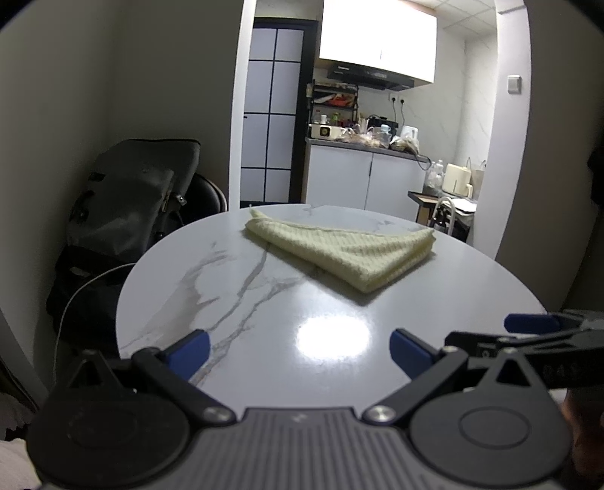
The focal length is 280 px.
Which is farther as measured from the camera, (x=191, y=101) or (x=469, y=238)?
(x=469, y=238)

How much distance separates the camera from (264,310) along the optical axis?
9.79 inches

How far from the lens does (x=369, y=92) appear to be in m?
2.116

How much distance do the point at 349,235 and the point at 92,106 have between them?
893 mm

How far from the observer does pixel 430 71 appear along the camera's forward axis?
168.5 centimetres

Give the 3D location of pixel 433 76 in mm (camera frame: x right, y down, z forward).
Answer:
(1088, -1554, 1704)

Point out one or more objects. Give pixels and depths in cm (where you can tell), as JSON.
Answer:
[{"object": "dark bag", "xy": [128, 204], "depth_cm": 60.4}, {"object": "white cable", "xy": [74, 294]}, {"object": "round white marble table", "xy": [234, 302], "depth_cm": 25.4}, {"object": "pale yellow towel", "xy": [342, 251]}]

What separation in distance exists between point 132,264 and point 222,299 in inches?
17.63

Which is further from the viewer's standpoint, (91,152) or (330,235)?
(91,152)

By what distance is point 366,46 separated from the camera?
1615 mm

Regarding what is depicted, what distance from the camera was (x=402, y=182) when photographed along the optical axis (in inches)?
80.67

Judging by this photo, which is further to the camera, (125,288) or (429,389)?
(125,288)

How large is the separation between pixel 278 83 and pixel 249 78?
27.0cm

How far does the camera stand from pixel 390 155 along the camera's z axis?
1.942 m

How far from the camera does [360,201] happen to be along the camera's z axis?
213.5cm

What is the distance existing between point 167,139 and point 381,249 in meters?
0.700

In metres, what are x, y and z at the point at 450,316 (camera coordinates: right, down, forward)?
(0.158, 0.053, 0.260)

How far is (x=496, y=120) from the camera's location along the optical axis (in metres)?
0.929
